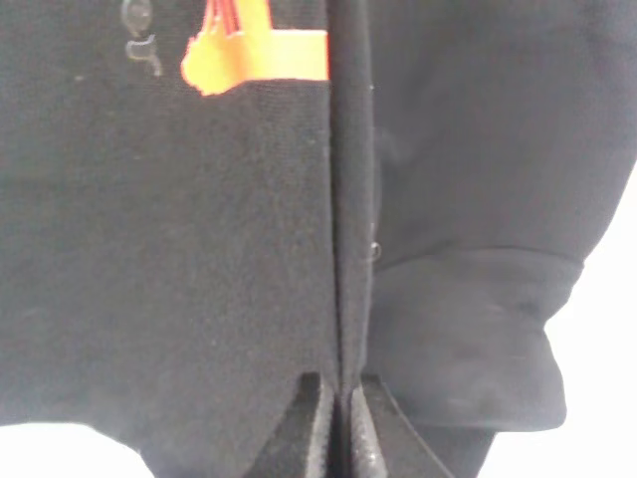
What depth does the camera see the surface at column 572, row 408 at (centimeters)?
It's 32.4 cm away.
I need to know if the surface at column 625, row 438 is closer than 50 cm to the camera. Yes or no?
Yes
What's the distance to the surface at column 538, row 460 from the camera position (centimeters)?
Maybe 32.5 cm.
